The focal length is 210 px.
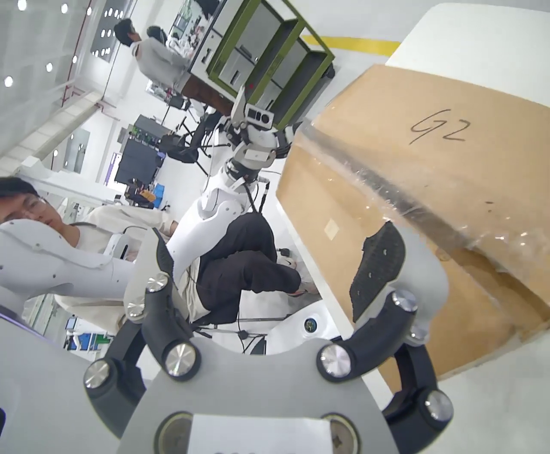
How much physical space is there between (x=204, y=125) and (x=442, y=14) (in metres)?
2.822

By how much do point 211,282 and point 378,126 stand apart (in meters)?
0.805

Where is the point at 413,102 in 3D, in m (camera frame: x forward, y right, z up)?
(0.198, 0.155, 0.121)

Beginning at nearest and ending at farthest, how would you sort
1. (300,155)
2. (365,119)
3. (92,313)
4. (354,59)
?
(365,119) → (300,155) → (92,313) → (354,59)

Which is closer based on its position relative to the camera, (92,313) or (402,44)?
(402,44)

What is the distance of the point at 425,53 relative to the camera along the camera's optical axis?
365mm

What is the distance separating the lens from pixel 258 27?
142.2cm

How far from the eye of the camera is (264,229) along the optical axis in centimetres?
93.3

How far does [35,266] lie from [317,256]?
417 mm

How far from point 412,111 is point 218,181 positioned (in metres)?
0.332

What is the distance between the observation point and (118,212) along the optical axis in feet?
2.865

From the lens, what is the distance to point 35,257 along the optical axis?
0.297m

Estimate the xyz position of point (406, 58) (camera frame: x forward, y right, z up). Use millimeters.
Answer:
(396, 302, 339)

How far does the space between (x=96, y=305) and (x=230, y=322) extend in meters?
0.505

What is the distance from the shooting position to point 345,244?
0.742ft

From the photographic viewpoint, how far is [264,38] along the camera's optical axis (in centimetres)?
147.9

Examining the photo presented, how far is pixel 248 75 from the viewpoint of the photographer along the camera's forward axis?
5.465 ft

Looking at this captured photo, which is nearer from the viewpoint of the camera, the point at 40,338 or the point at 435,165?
the point at 435,165

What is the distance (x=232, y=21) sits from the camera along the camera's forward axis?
54.15 inches

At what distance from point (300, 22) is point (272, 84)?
1.831 ft

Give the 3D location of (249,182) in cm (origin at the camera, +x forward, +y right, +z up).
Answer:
(40.3, -2.9, 7.1)

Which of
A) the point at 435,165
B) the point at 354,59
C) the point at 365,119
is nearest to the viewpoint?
the point at 435,165

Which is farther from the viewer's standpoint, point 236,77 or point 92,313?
point 236,77
